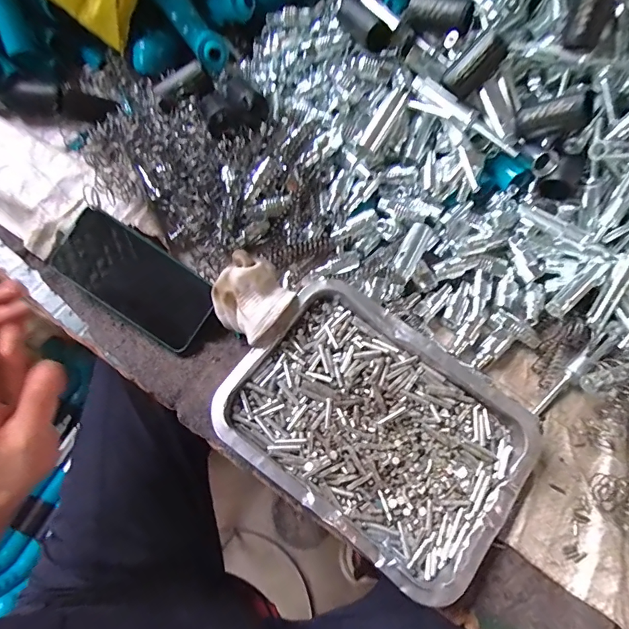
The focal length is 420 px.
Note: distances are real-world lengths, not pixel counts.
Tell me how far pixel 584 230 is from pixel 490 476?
0.909 feet

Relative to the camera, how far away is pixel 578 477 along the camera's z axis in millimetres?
388

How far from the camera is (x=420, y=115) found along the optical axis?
1.514 feet

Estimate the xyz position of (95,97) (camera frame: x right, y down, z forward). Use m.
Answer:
(-0.258, -0.256, 0.494)

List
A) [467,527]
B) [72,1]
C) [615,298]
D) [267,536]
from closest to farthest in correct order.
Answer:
[467,527] → [615,298] → [72,1] → [267,536]

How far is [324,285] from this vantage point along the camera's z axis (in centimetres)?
41.1

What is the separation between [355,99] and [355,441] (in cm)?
35.7

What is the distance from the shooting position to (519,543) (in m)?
0.36

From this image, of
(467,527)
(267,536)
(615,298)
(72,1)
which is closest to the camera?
(467,527)

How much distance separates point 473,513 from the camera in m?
0.36

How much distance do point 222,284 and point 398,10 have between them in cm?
35.2

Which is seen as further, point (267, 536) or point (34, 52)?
point (267, 536)

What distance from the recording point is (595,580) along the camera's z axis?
1.154ft

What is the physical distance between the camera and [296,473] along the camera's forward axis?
362mm

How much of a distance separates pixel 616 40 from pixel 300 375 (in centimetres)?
46.5

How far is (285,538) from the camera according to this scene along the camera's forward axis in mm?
913

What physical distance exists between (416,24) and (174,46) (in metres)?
0.27

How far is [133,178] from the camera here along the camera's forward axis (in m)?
0.42

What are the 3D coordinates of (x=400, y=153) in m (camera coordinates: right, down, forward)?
(0.092, -0.172, 0.448)

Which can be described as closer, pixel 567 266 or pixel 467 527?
pixel 467 527

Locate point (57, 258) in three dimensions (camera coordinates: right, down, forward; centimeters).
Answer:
(-26.6, -5.8, 43.5)

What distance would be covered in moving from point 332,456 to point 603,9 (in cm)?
48.2

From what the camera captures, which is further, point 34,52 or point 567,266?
point 34,52
